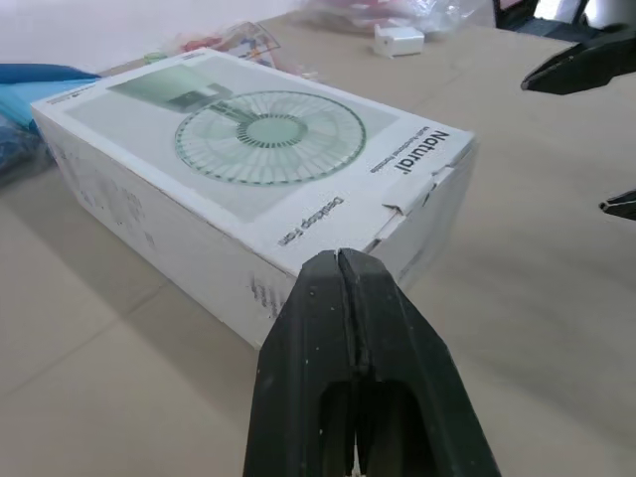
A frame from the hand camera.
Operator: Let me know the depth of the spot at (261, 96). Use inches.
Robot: 10.4 in.
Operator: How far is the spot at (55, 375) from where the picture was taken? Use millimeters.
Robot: 203 mm.
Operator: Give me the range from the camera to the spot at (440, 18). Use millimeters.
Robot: 559 mm.
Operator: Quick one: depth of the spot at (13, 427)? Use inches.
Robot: 7.2 in.
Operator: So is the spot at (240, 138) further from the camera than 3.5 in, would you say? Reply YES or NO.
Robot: YES.
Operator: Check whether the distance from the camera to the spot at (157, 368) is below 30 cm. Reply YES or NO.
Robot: YES.
